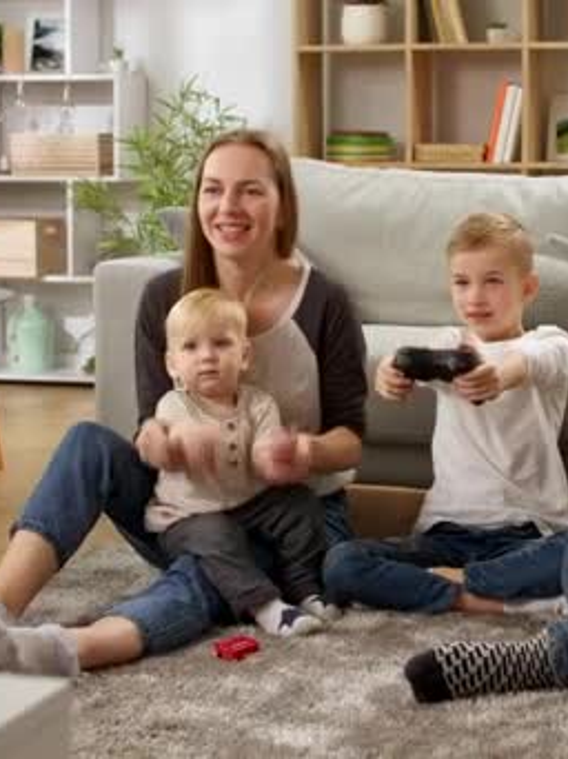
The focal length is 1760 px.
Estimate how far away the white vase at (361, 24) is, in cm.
616.4
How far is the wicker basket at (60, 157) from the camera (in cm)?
639.8
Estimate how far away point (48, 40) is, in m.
6.57
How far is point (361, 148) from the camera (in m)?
6.21
